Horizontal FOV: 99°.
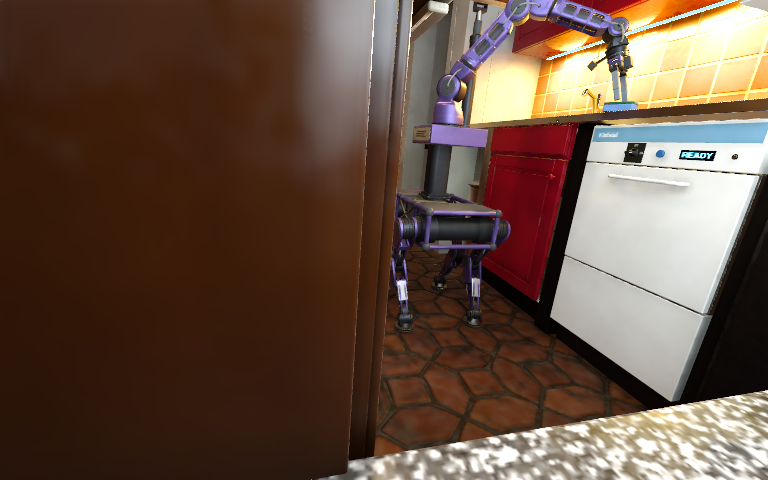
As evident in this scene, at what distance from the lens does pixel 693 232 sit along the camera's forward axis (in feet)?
3.147

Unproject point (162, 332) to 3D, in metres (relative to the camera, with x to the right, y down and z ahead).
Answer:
(-0.092, 0.038, 0.136)

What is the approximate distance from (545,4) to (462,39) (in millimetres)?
1167

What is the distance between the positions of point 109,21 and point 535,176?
5.648ft

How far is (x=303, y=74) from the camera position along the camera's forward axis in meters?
0.122

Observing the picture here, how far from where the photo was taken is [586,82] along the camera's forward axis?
2.014 m

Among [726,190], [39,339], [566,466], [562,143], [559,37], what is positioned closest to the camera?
[39,339]

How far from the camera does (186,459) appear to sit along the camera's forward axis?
15.6cm

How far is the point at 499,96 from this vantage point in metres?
2.387

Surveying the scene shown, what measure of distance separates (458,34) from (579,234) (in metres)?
1.738

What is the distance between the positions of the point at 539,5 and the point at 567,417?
144.4cm

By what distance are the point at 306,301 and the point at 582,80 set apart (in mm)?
2498

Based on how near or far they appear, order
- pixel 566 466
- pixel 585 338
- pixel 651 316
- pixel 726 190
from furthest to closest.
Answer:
pixel 585 338 → pixel 651 316 → pixel 726 190 → pixel 566 466

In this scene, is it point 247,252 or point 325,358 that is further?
point 325,358

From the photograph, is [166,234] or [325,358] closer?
[166,234]

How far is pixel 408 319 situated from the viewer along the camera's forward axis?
1475mm

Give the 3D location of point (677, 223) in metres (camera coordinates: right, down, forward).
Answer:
(0.893, -0.050, 1.000)

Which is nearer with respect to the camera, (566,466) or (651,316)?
(566,466)

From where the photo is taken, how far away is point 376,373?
0.195m

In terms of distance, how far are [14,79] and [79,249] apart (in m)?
0.057

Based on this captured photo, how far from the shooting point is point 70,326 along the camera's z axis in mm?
127

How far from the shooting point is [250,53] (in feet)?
0.380

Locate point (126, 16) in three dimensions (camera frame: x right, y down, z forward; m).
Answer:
(-0.082, -0.071, 0.105)
